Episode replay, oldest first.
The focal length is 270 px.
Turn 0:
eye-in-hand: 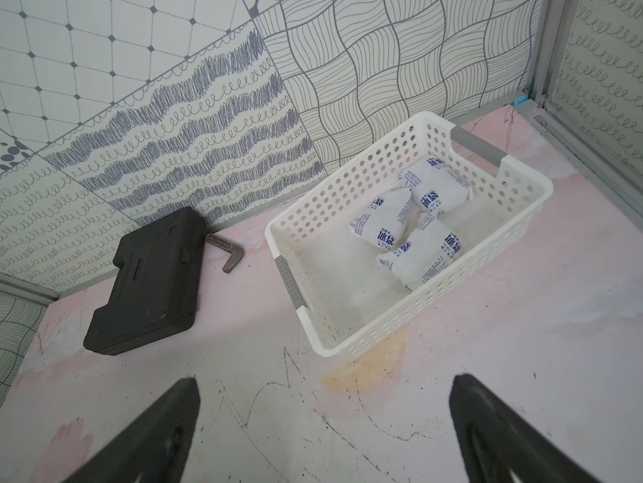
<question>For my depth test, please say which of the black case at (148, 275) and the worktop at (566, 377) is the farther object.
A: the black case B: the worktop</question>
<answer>A</answer>
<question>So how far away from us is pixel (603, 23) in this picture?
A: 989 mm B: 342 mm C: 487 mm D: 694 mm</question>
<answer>B</answer>
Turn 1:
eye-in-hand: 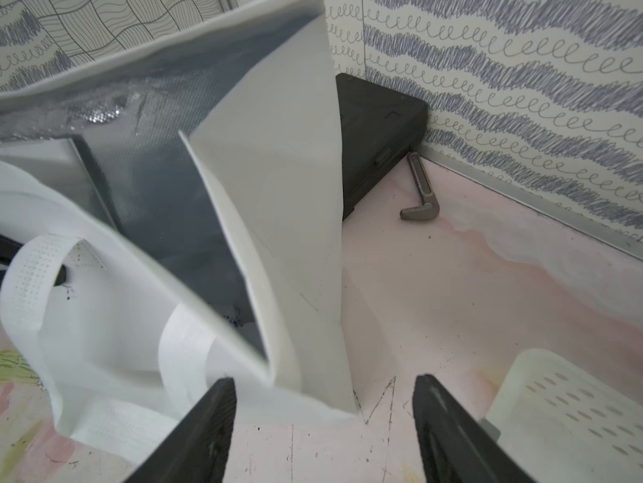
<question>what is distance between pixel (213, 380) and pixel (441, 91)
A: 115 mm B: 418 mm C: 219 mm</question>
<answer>B</answer>
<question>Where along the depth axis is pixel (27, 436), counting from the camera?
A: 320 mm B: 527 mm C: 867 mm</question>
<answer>A</answer>
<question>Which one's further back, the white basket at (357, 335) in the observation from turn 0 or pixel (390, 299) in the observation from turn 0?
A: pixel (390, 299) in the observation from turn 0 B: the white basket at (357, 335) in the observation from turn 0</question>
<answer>A</answer>
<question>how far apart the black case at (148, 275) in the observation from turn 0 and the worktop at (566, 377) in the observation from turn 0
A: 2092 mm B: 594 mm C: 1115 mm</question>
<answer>B</answer>
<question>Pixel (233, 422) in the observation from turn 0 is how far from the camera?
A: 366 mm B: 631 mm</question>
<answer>A</answer>
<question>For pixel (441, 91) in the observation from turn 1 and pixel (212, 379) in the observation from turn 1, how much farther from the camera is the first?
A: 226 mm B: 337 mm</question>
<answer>A</answer>
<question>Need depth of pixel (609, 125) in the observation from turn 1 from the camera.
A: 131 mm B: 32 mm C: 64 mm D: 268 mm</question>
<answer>D</answer>
